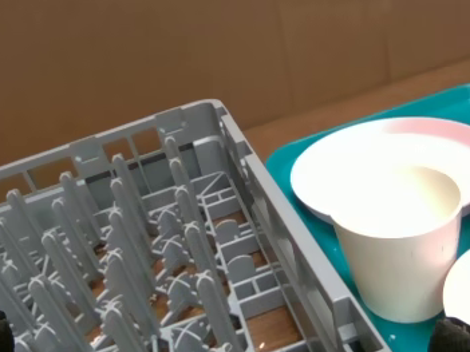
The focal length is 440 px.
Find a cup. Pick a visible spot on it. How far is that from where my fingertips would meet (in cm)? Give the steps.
Where the fingertips would meet: at (217, 334), depth ~ 9.5 cm
Cup: at (398, 217), depth ~ 28.2 cm
Ahead = object depth - fingertip depth = 28.2 - 9.5 = 18.7 cm
Right of the fingertips ~ 11.5 cm
Down from the fingertips ~ -1.0 cm
Total distance = sqrt(ahead**2 + right**2 + down**2) = sqrt(18.7**2 + 11.5**2 + (-1.0)**2) = 22.0 cm
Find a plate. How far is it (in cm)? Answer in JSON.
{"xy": [442, 145], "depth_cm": 42.0}
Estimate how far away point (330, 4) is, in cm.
56.6
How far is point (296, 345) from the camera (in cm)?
26.2
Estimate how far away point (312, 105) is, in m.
0.629
